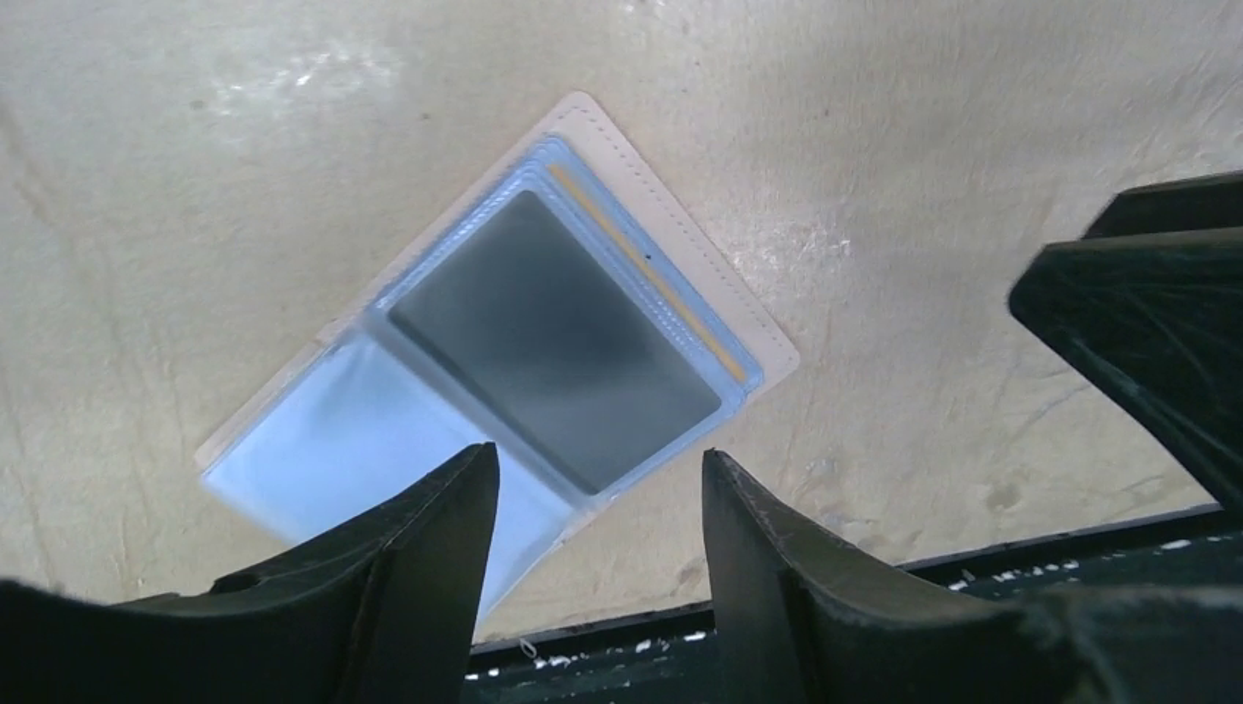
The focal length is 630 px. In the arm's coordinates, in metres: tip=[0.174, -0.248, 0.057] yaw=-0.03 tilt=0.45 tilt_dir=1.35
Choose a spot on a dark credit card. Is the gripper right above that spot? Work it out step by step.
Dark credit card: at (557, 338)
Spot straight below the gripper: (589, 377)
Gap right in the picture: about -0.008 m
Gap up in the picture: about 0.013 m
Picture right, in the arm's axes = (cos(yaw), sin(yaw)) = (cos(-0.03), sin(-0.03)) = (1.000, -0.030)
Picture up, in the arm's axes = (-sin(yaw), cos(yaw)) = (0.030, 1.000)
Move = gap right * picture right + gap up * picture up = -0.008 * (1.000, -0.030) + 0.013 * (0.030, 1.000) = (-0.008, 0.013) m
New position = tip + move = (0.174, -0.248) + (-0.008, 0.013) = (0.166, -0.235) m
Distance to move = sqrt((-0.008)^2 + 0.013^2) = 0.015 m
Lined up (within 0.02 m)? 0.015 < 0.02, so yes
